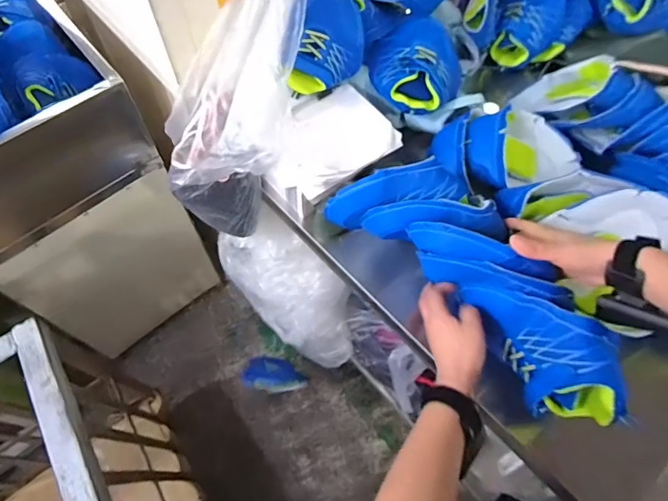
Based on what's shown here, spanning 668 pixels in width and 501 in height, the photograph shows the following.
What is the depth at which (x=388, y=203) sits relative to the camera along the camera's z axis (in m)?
0.625

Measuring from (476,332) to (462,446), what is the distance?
0.395 feet

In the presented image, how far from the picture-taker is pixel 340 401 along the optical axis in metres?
1.387

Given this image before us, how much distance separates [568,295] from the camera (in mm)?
559

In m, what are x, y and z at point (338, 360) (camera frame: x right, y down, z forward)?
(0.002, 0.242, 1.063)

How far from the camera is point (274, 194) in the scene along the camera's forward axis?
2.555 feet

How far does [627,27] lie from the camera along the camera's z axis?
2.816 feet

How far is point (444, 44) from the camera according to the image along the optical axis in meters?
0.777

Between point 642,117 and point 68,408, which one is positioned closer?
point 68,408

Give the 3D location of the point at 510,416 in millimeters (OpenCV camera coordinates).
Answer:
(233, 218, 668)

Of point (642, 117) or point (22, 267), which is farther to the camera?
point (22, 267)

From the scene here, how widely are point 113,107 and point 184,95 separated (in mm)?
602

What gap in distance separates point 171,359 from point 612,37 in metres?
1.412

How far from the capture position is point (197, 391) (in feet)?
4.421

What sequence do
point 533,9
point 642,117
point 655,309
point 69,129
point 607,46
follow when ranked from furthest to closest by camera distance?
point 69,129 > point 607,46 > point 533,9 > point 642,117 > point 655,309

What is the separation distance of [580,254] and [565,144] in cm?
30.9

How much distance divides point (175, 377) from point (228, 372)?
0.542ft

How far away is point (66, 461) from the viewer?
57.9cm

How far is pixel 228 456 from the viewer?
1.320m

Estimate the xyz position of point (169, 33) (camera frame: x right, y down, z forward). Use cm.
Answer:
(-24.5, -32.1, 60.2)

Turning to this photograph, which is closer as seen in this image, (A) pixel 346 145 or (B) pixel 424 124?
(A) pixel 346 145

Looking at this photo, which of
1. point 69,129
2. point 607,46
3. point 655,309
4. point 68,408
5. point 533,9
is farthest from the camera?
point 69,129

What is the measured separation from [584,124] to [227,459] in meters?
1.209
